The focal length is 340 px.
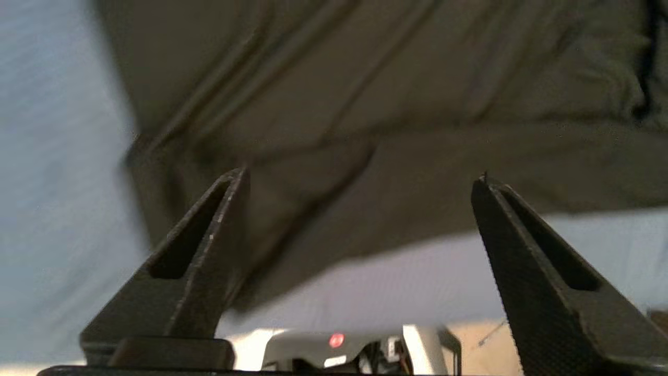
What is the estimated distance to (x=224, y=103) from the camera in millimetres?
258

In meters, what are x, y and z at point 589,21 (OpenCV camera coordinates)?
(0.244, -0.165, 0.321)

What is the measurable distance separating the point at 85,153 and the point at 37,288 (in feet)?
0.36

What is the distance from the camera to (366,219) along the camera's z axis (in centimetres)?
29.9

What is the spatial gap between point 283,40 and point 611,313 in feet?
0.86

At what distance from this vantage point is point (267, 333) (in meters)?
0.29

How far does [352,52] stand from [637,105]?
29.2 cm

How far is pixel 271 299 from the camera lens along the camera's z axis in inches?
11.06

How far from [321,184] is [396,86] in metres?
0.11

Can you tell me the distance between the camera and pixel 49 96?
0.23 metres

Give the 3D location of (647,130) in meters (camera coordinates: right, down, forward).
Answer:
(0.313, -0.063, 0.335)

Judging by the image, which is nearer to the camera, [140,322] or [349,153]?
[140,322]

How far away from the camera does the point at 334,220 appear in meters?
0.29

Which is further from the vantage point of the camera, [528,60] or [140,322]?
[528,60]

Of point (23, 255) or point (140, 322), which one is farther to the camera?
point (23, 255)

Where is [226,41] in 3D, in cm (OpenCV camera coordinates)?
(-8.2, -11.4, 25.3)

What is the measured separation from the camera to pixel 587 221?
1.165ft

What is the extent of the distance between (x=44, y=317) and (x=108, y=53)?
20.5 centimetres

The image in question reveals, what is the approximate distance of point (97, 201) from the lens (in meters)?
0.24

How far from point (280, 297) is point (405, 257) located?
0.387ft

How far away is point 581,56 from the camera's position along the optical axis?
1.061 feet
